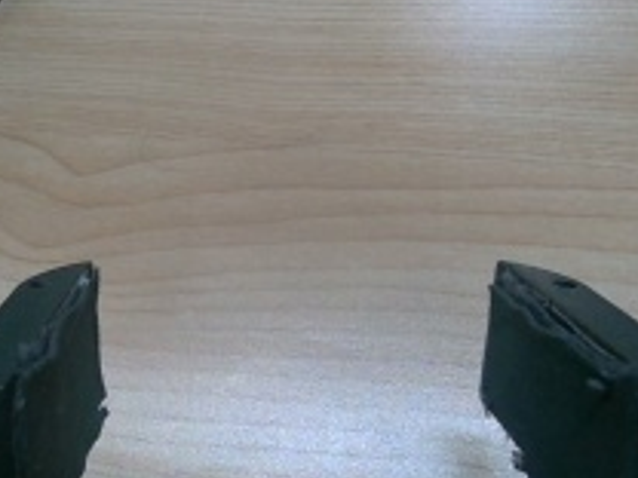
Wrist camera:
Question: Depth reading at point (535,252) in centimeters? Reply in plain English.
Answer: Maybe 15.8 centimeters.

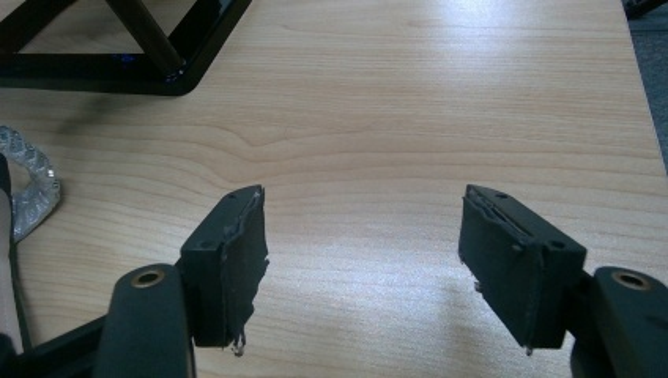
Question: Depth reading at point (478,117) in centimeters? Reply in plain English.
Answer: Maybe 17.5 centimeters.

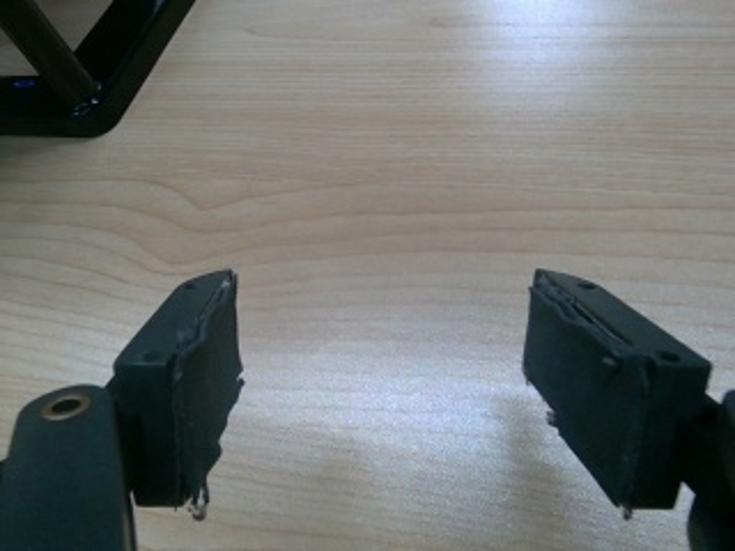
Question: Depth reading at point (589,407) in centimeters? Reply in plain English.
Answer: Maybe 7.9 centimeters.

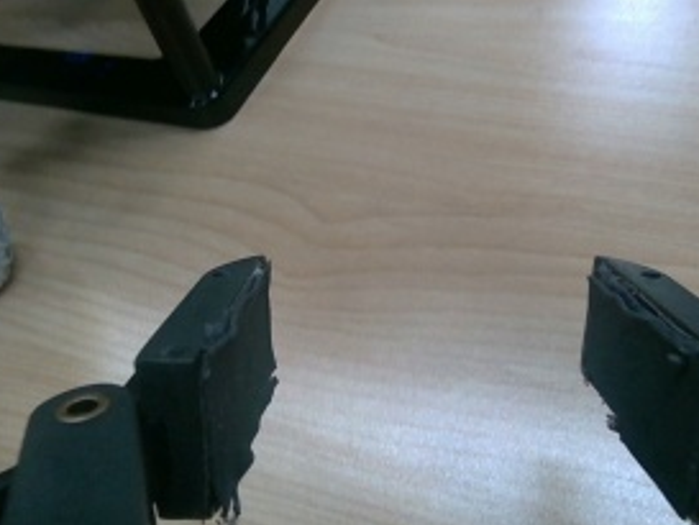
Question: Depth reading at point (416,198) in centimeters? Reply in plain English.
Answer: Maybe 20.1 centimeters.

